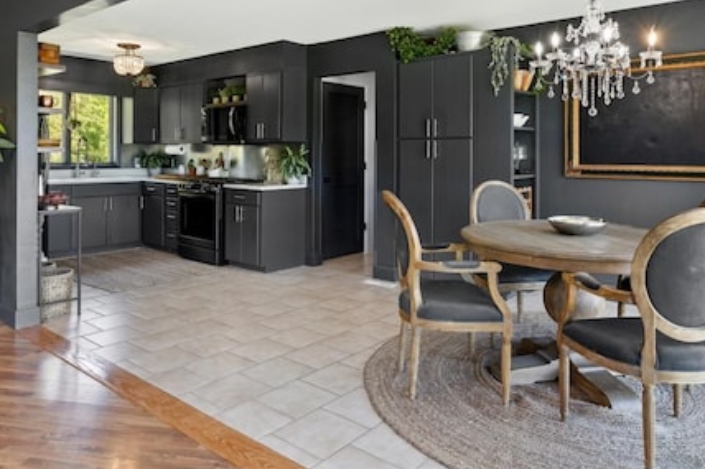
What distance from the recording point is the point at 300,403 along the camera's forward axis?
9.37 feet

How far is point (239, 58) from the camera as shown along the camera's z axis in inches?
256

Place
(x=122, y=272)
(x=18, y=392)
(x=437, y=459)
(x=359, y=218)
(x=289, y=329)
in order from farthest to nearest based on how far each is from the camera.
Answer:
(x=359, y=218) → (x=122, y=272) → (x=289, y=329) → (x=18, y=392) → (x=437, y=459)

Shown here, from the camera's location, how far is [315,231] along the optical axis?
641 centimetres

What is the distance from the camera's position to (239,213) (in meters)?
6.16

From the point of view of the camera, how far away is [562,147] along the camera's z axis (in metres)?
5.01

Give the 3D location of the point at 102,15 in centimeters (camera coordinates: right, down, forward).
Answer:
(-215, -189, 496)

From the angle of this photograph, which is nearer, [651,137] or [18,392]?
[18,392]

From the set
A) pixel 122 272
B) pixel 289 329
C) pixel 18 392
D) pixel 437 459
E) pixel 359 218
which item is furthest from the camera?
pixel 359 218

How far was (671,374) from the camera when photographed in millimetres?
2201

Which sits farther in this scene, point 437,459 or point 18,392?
point 18,392

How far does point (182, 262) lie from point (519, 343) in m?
4.18

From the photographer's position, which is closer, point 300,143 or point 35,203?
point 35,203

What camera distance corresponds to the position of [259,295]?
5046mm

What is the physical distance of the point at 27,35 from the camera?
3.87 m

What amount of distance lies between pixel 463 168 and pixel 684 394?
2.59 m

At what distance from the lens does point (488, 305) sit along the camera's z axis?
2812mm

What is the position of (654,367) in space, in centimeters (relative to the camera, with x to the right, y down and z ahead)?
(112, 49, 220)

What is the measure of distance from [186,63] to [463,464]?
6.27 metres

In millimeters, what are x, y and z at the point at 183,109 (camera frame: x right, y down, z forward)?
(-2098, -1560, 7211)

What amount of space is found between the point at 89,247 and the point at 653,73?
616 centimetres

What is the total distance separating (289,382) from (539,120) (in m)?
3.34

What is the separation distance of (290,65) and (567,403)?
4.56 m
